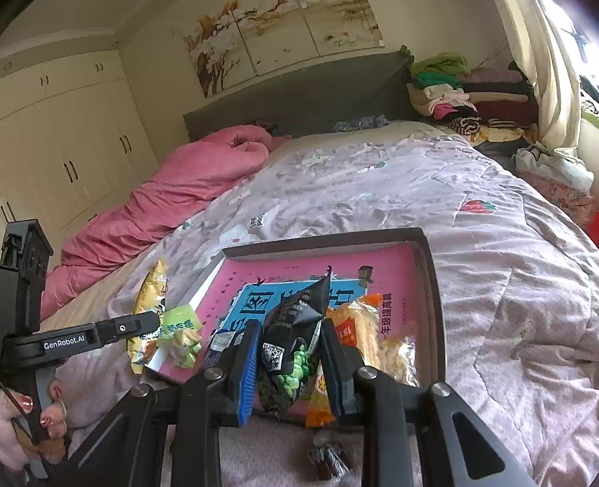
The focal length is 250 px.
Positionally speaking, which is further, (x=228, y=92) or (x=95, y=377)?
(x=228, y=92)

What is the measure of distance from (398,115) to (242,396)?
2.050 meters

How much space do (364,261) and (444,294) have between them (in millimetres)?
107

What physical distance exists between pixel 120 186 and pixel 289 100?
1.903 m

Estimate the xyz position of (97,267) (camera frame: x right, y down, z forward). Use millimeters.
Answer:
(-647, 62, 593)

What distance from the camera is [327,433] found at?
143mm

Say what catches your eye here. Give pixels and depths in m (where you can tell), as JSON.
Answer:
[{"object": "bed", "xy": [514, 262]}, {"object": "black pea bag", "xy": [294, 343], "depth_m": 0.099}]

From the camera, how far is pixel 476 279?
0.698ft

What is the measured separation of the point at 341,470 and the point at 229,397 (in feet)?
0.406

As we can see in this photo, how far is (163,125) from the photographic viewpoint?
7.505ft

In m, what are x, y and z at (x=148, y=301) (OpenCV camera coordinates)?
(-0.138, 0.051, 0.191)

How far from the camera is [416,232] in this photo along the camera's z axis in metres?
0.274

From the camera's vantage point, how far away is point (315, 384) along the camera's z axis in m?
0.134

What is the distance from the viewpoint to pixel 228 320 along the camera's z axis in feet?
0.937

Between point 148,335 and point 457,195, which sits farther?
point 457,195

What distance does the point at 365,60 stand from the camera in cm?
153.5

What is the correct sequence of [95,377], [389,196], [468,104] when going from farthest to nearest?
1. [468,104]
2. [389,196]
3. [95,377]

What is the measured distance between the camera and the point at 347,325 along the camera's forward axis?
0.163 m
